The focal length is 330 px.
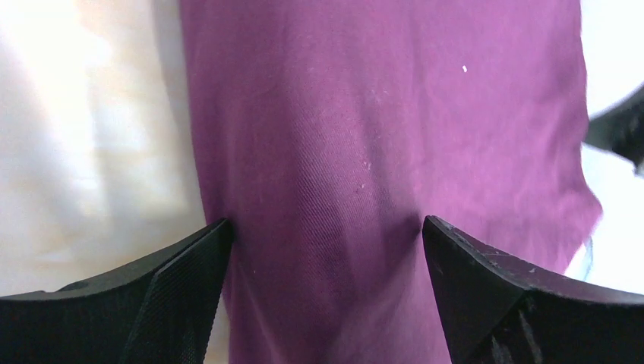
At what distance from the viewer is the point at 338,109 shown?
0.419 feet

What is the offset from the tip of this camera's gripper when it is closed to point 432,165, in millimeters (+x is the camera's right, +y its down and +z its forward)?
(63, -29, 48)

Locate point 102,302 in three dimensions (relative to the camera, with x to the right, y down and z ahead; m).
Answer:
(-0.044, 0.024, 0.063)

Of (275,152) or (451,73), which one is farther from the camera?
(451,73)

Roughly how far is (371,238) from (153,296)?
0.273ft

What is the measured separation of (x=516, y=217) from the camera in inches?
10.66

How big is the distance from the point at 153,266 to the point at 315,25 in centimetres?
10.0

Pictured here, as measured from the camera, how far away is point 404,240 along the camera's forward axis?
15.0 cm

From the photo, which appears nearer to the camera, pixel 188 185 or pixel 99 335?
pixel 99 335

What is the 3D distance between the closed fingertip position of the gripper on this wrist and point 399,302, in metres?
0.049

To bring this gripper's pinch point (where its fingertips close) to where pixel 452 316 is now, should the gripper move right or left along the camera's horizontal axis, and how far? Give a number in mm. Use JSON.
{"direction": "right", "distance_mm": 43}

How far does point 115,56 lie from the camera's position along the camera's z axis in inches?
4.98

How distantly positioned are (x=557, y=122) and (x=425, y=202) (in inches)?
8.56

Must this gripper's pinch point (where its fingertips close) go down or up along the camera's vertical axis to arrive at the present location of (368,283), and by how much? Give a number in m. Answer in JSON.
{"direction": "down", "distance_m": 0.023}

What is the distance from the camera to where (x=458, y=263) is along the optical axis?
0.352 ft

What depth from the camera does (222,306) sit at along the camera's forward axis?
152mm

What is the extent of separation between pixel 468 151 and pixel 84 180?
21.9 centimetres

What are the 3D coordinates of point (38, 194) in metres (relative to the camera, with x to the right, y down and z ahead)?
(-0.100, 0.004, 0.112)

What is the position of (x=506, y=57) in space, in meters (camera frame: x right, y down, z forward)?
(0.142, -0.099, 0.257)

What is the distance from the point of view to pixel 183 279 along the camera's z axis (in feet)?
0.322

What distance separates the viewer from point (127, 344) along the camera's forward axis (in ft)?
0.232

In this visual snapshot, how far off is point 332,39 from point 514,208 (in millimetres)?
221

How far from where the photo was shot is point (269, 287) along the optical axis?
0.132 metres

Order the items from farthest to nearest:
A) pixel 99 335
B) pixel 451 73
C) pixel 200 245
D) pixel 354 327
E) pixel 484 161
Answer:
pixel 484 161
pixel 451 73
pixel 354 327
pixel 200 245
pixel 99 335

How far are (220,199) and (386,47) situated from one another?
10.3cm

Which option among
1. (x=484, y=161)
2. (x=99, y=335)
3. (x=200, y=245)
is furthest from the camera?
(x=484, y=161)
